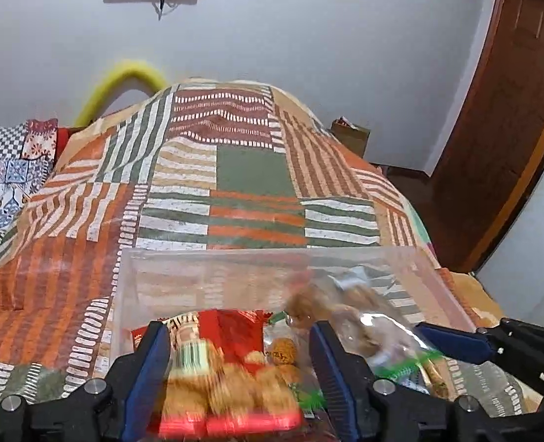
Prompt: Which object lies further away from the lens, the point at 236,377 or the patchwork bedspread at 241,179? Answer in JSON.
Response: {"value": "patchwork bedspread"}

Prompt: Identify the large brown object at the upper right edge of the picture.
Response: It is a brown wooden door.

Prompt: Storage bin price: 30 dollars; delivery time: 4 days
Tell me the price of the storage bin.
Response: 30 dollars

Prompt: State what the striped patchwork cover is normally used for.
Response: Covering a bed

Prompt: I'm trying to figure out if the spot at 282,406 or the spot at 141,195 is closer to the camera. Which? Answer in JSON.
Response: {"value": "spot at 282,406"}

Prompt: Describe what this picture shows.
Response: Black robotic gripper parts reach toward a clear bin holding colorful packages, with a bed covered by a striped patchwork bedspread behind it.

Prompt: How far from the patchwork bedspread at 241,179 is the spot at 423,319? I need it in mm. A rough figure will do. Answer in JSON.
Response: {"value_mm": 293}

